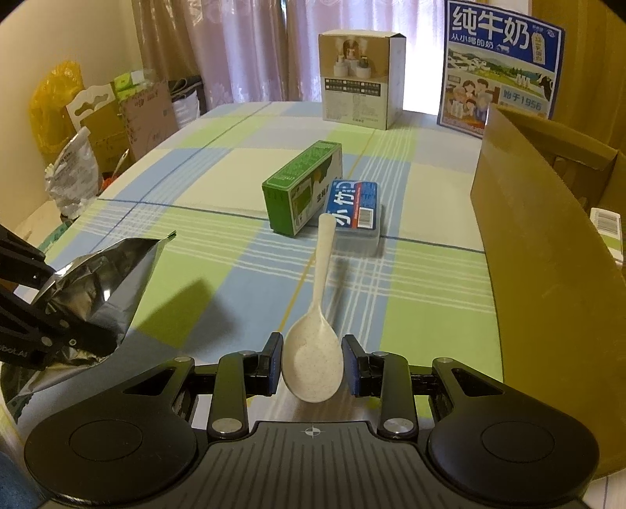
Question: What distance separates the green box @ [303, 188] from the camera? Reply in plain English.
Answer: Its depth is about 28.0 cm.

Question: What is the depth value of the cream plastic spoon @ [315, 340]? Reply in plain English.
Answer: Depth: 14.9 cm.

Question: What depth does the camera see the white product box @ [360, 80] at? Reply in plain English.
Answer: Approximately 43.4 cm.

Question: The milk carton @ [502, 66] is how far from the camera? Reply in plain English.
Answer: 33.8 cm from the camera.

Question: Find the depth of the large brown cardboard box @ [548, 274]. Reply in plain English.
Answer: Estimated at 13.2 cm.

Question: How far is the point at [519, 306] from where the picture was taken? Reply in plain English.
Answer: 16.9 cm, roughly.

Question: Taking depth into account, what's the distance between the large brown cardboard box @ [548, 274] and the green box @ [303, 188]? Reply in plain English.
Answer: Looks like 22.5 cm.

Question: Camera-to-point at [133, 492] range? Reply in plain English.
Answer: Looks like 3.2 cm.

